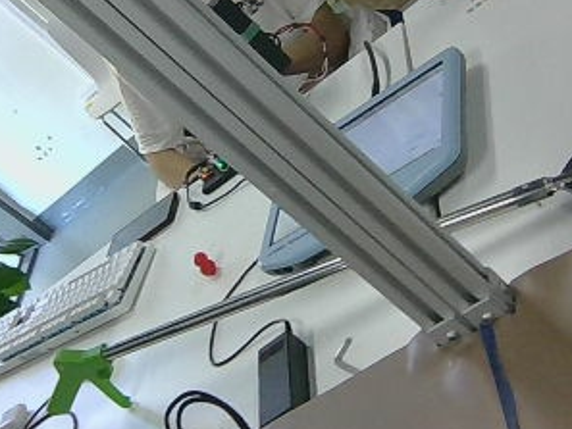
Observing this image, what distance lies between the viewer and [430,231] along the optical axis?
0.615 m

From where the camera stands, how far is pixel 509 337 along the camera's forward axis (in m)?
0.641

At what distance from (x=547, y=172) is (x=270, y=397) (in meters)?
0.340

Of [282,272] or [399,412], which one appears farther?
[282,272]

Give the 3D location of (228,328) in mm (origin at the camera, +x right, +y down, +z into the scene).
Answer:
(-68, 133, 1065)

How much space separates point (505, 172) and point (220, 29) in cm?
43.4

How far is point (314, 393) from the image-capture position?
883 mm

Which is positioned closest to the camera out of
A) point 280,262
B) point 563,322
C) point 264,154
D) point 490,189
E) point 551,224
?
point 264,154

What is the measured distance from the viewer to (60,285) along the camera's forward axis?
1.490 m

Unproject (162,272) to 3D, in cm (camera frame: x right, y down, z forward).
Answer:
(-17.9, 8.3, 130.3)

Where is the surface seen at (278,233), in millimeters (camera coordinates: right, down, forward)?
(-9, 23, 1083)

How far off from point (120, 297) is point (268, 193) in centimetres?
76.7

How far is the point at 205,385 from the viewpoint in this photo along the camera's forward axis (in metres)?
1.029

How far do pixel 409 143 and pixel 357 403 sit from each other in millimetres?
354

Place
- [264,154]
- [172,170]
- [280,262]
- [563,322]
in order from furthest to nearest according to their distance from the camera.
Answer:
[172,170]
[280,262]
[563,322]
[264,154]

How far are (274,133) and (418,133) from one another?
17.62 inches

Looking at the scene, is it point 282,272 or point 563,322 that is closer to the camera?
point 563,322

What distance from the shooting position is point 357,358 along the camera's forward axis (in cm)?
86.2

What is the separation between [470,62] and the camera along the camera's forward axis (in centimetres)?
104.6

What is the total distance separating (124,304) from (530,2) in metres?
0.699

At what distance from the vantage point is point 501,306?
64.6 cm

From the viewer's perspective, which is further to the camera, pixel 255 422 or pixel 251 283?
pixel 251 283

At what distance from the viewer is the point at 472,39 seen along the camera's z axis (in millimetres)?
1078
